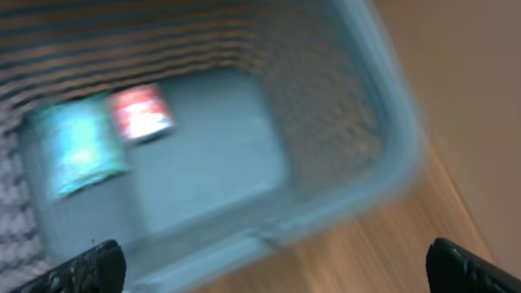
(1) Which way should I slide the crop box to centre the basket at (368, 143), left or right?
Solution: right
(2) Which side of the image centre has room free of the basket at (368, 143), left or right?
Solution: left
